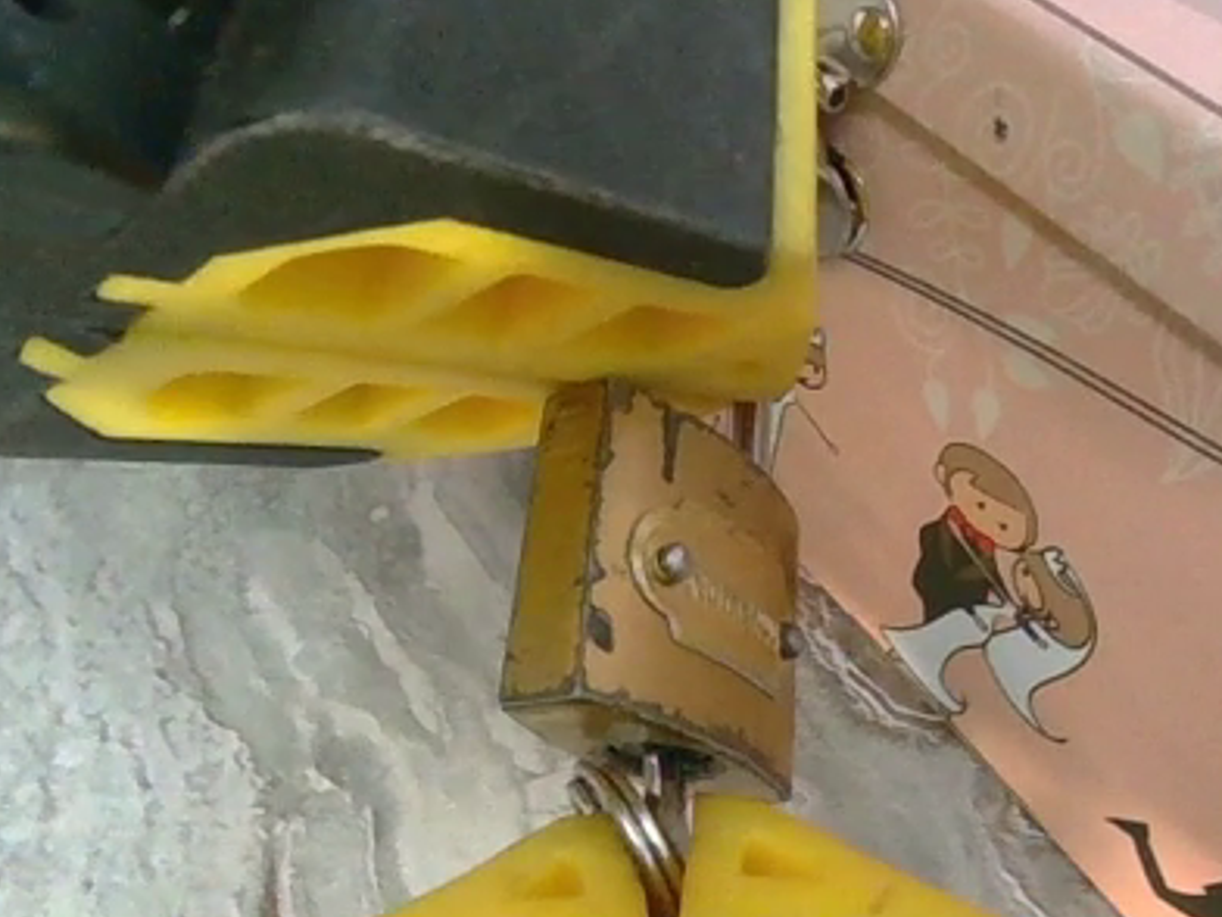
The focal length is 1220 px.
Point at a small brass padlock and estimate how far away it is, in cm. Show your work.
Location: (656, 634)
Opposite edges: (644, 746), (695, 420)
Size in pixels = sqrt((695 - 644)^2 + (746 - 420)^2) = 330 px
Physical size ≈ 2.3 cm
Distance = focal length * physical size / size in pixels = 1220 * 2.3 / 330 = 8.5 cm
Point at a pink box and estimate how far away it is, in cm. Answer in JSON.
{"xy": [1217, 431], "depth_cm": 10.2}
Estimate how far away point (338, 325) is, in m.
0.07
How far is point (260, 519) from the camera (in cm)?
16.3
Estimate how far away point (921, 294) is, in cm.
12.6
